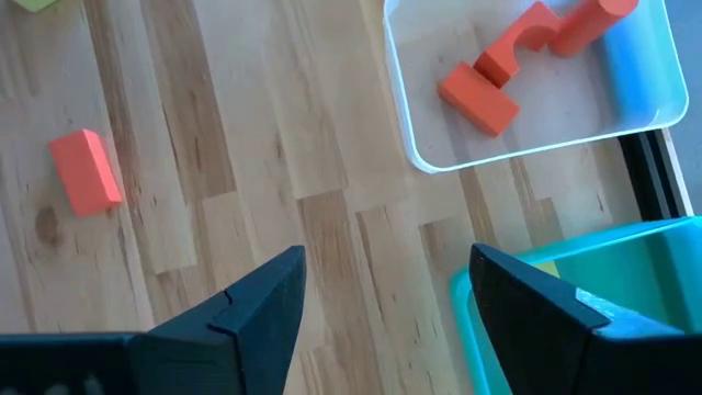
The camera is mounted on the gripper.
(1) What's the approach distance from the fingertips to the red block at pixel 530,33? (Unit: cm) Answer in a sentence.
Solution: For the fingertips to be even with the red block at pixel 530,33, the arm must advance 21.3 cm.
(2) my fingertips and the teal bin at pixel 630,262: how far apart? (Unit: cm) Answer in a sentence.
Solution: Right now, the teal bin at pixel 630,262 is 29.0 cm from the gripper tips.
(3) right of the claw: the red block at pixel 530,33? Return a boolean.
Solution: True
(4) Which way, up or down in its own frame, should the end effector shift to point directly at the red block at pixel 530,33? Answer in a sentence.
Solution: In the end effector's frame, the vertical direction toward the red block at pixel 530,33 is up.
